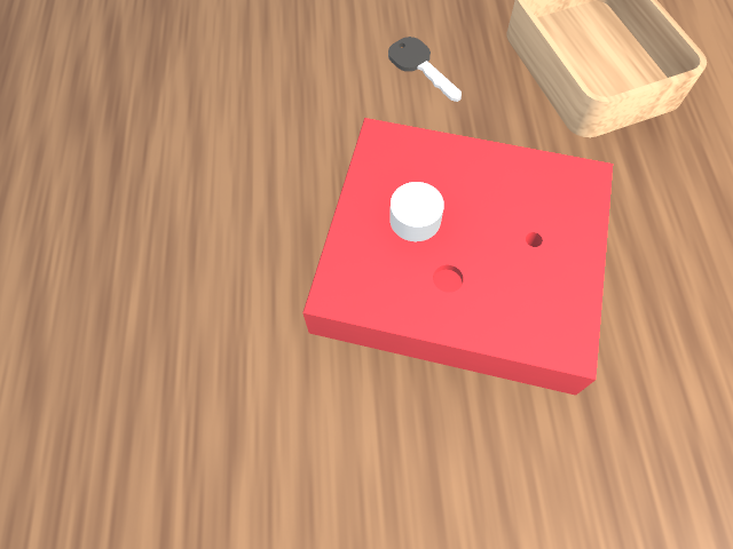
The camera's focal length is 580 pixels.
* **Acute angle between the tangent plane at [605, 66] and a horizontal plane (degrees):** 0
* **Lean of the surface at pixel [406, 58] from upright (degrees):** 90
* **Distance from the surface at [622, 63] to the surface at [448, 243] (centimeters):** 17.4
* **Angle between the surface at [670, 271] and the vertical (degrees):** 90
